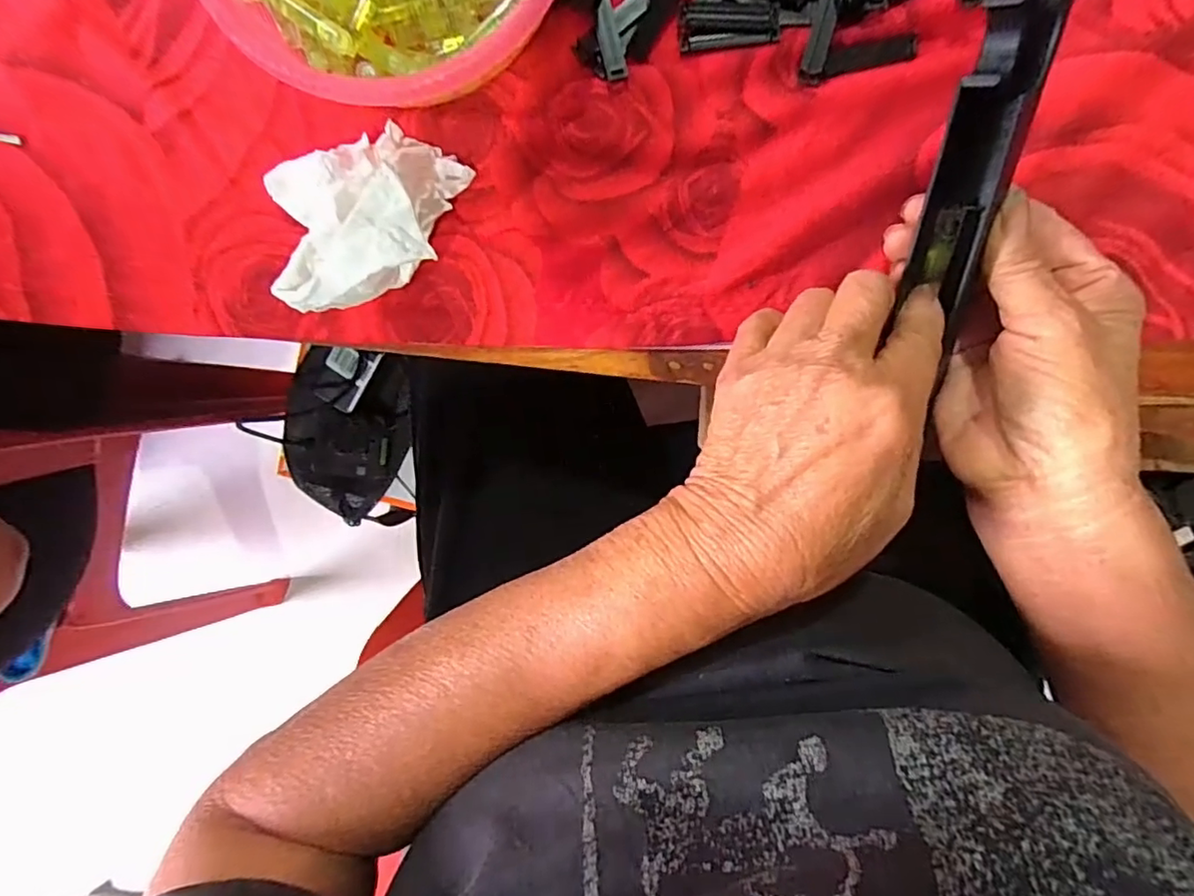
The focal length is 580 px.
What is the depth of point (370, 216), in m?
0.229
